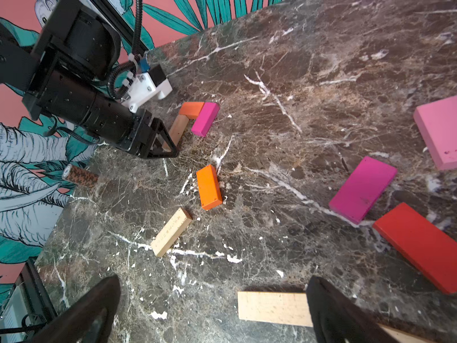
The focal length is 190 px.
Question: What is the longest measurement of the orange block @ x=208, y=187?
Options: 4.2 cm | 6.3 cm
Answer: 6.3 cm

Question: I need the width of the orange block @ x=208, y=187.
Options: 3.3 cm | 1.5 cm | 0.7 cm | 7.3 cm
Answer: 3.3 cm

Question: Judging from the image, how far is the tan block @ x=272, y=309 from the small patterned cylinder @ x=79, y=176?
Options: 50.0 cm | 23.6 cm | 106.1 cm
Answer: 50.0 cm

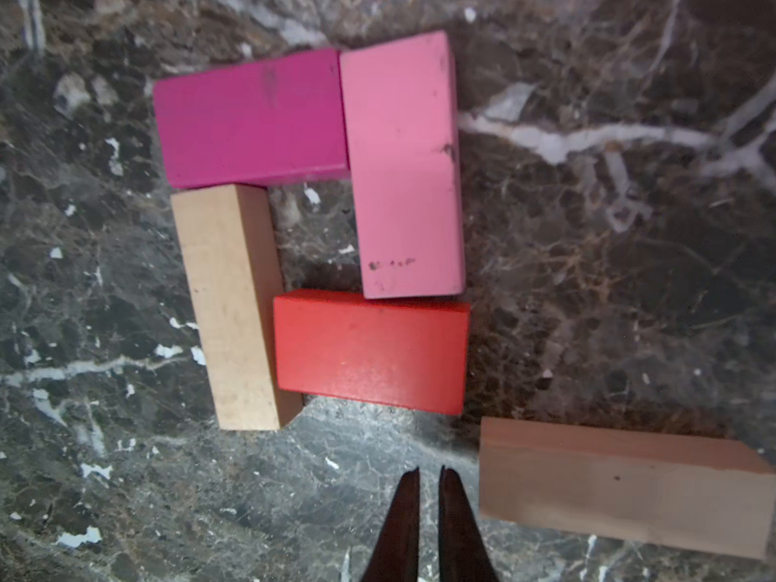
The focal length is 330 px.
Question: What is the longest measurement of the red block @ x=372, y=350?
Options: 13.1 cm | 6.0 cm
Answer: 6.0 cm

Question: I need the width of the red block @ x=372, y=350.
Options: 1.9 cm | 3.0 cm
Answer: 3.0 cm

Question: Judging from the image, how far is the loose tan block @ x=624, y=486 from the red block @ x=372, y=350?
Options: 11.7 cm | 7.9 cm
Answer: 7.9 cm

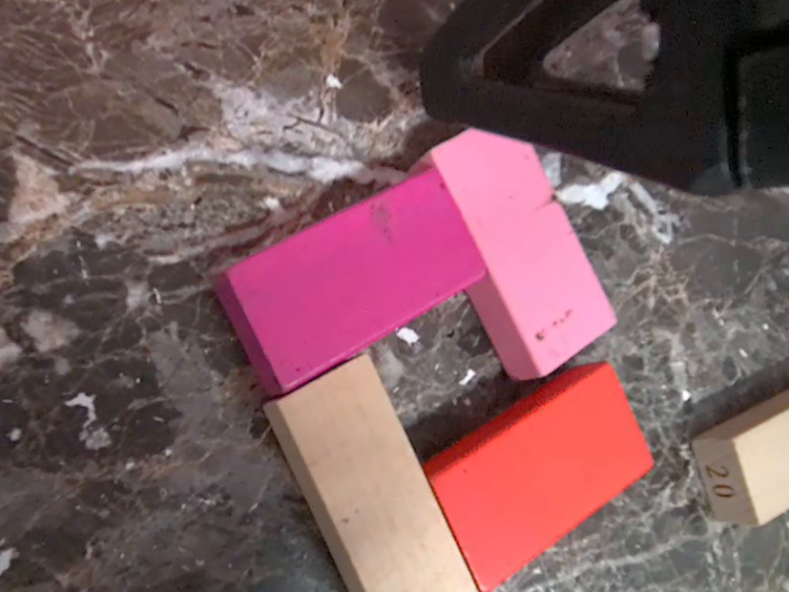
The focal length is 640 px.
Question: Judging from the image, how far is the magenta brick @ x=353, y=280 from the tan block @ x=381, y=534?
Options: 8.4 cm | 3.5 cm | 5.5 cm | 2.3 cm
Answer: 5.5 cm

